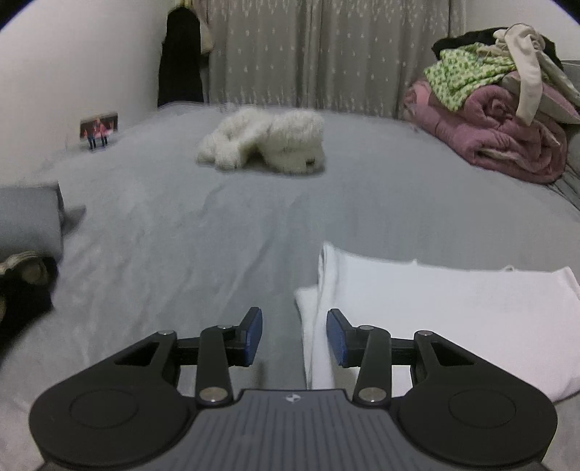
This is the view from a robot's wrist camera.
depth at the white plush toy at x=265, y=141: 46.3 cm
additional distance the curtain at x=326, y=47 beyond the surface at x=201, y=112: 65.8 cm
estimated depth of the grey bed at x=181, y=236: 30.6 cm
